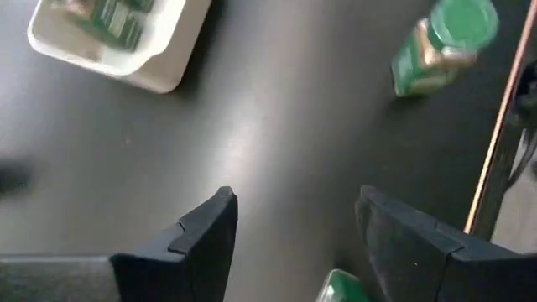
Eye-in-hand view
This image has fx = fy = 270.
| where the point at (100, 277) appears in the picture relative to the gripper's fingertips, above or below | below |
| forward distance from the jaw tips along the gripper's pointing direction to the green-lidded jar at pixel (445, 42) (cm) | 13.0 |
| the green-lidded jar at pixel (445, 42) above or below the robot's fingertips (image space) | above |
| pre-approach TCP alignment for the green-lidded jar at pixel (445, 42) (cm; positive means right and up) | (12.5, 6.6) |
